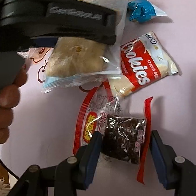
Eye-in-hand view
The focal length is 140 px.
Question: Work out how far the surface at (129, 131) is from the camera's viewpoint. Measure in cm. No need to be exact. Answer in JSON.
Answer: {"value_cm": 10}

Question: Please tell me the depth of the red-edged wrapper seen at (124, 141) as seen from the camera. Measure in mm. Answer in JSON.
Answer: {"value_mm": 104}

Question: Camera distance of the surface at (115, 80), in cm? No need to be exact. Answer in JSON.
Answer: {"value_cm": 14}

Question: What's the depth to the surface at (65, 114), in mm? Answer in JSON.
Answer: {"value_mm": 169}

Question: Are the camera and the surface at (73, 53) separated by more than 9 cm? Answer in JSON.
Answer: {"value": true}

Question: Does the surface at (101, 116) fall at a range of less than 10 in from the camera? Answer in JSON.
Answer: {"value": true}

